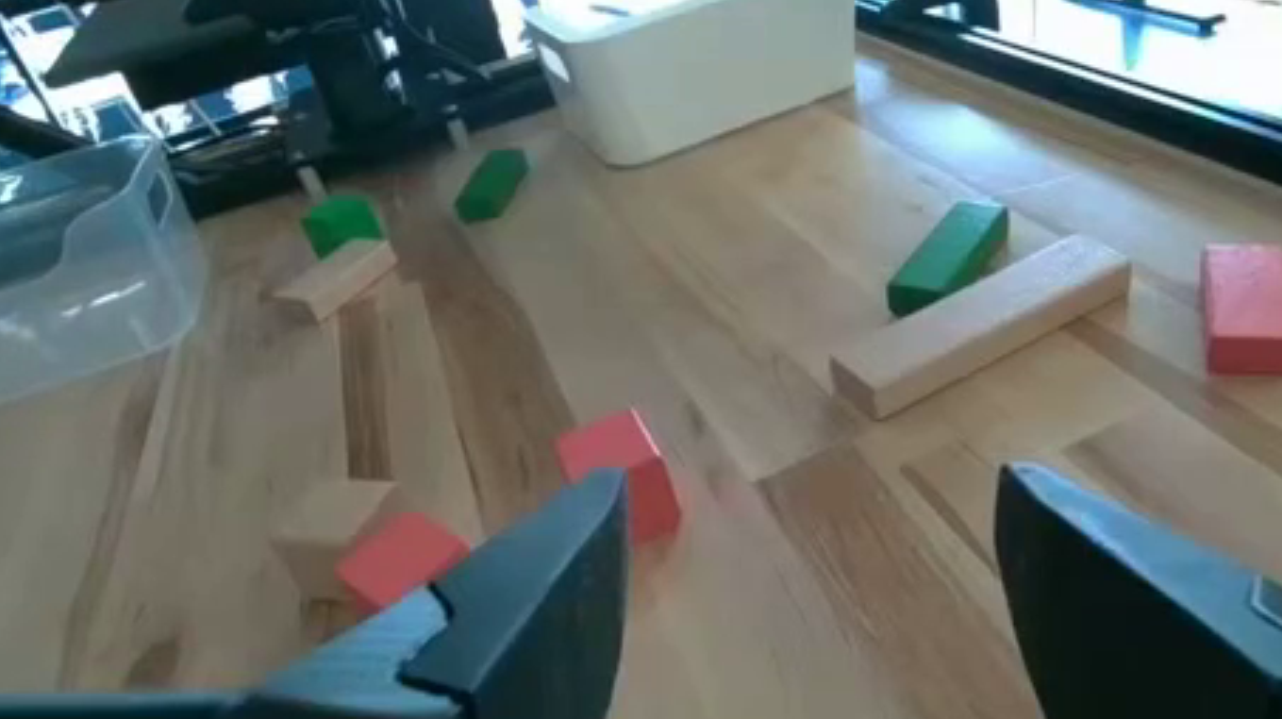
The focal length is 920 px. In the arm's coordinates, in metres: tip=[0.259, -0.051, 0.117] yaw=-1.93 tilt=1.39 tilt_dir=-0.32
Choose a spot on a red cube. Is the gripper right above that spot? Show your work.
Red cube: pixel (609, 443)
Going straight down, the gripper lands: below the image
Gap right in the image ≈ -0.072 m
Gap up in the image ≈ 0.152 m
Image right, in the arm's axes = (cos(yaw), sin(yaw)) = (cos(-1.93), sin(-1.93)) = (-0.352, -0.936)
Image up, in the arm's axes = (-sin(yaw), cos(yaw)) = (0.936, -0.352)
Move = gap right × image right + gap up × image up = -0.072 × (-0.352, -0.936) + 0.152 × (0.936, -0.352) = (0.168, 0.014) m
New position = tip + move = (0.259, -0.051) + (0.168, 0.014) = (0.427, -0.037) m
Distance to move = √(0.168² + 0.014²) = 0.169 m
Lined up (within 0.02 m)? 0.169 ≥ 0.02, so no
